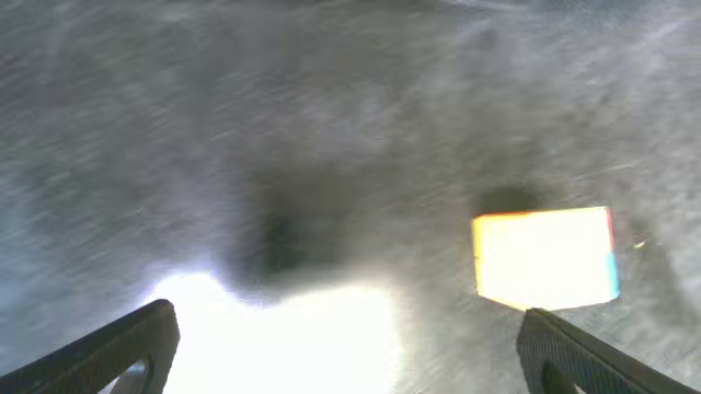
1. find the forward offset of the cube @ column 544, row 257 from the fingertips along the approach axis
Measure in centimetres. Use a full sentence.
The gripper's remaining advance to be level with the cube @ column 544, row 257 is 7.9 cm.
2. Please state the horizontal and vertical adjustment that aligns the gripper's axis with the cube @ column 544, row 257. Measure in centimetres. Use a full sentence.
The in-plane displacement from the gripper axis to the cube @ column 544, row 257 amounts to 10.1 cm to the right and 4.1 cm down.
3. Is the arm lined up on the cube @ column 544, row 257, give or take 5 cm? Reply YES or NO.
NO
